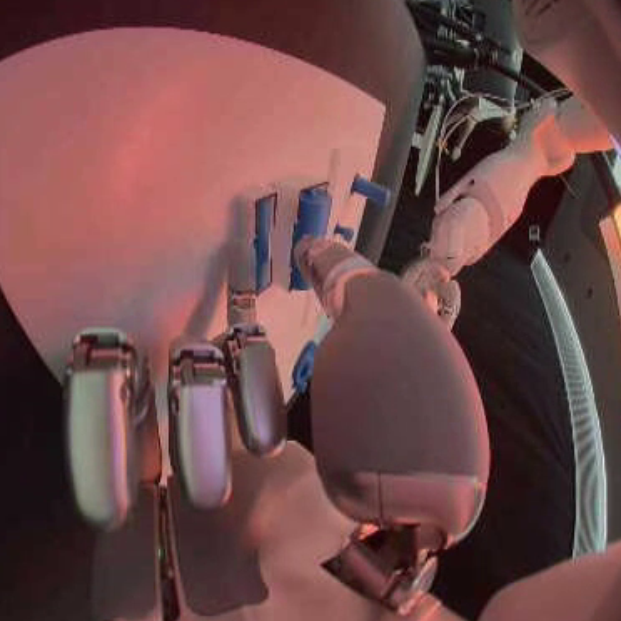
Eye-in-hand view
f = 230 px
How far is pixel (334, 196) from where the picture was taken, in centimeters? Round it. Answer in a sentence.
Seen from the camera, pixel (334, 196) lies at a depth of 22cm.
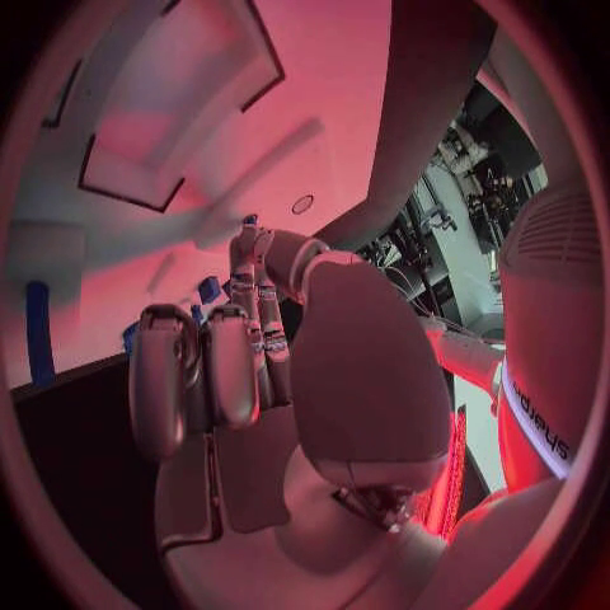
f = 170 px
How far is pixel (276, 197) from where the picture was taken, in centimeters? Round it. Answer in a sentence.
Seen from the camera, pixel (276, 197) lies at a depth of 12cm.
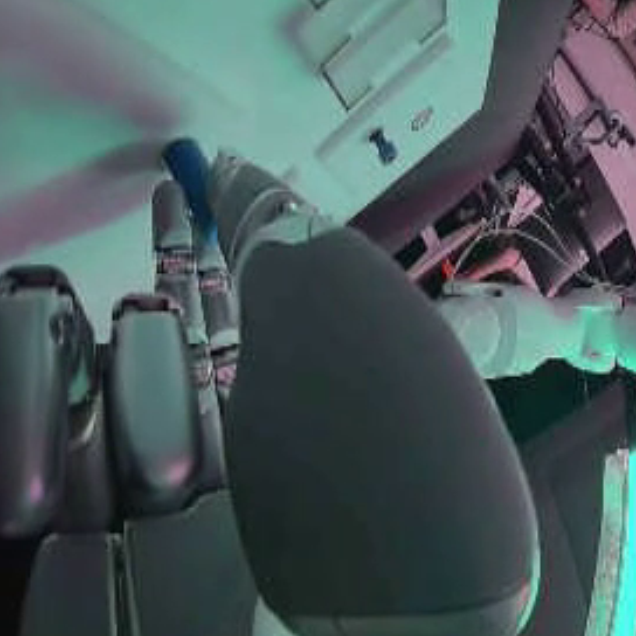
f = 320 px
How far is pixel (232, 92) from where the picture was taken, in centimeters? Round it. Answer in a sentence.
Seen from the camera, pixel (232, 92) lies at a depth of 12cm.
